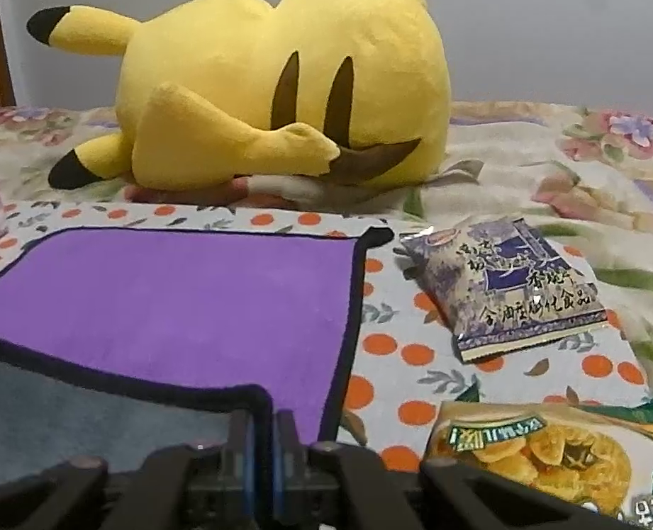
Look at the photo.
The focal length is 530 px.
I'd like the distance from the camera to the point at (382, 45).
A: 19in
B: 38in
Answer:
A
When you look at this picture and think about how far things are from the camera, which would you say is nearer, the point at (400, 443) or the point at (150, 217)?
A: the point at (150, 217)
B: the point at (400, 443)
Answer:
B
More than 8in between the camera and the point at (387, 309)?
A: Yes
B: No
Answer:
A
Less than 30in from the camera: is that where the point at (344, 187) is?
A: Yes
B: No
Answer:
A
What distance is the point at (477, 418) from the camera at?
A: 2in
B: 8in
C: 4in
D: 5in
Answer:
B
Camera distance of the point at (508, 23)?
A: 35in
B: 55in
Answer:
B
